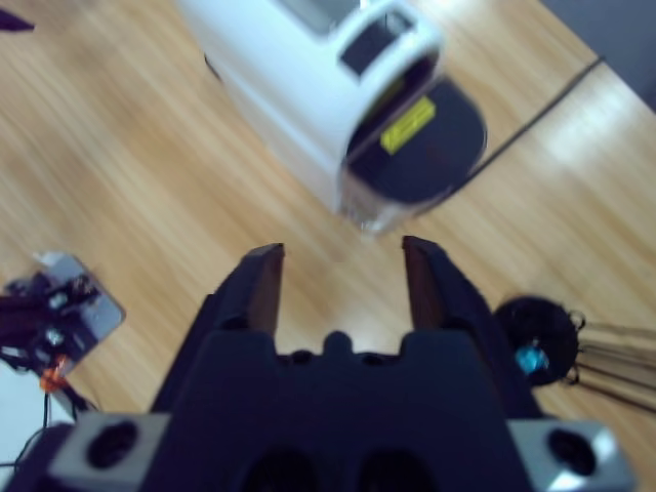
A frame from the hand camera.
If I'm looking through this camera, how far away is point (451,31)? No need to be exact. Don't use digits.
Forty-one centimetres.
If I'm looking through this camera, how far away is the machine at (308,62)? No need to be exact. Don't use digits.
Eighteen centimetres.
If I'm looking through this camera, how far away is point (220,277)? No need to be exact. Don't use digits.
Thirty-eight centimetres.
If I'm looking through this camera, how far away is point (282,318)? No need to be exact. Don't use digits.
Thirty-seven centimetres.
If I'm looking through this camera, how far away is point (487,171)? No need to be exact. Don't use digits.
Thirty-nine centimetres.
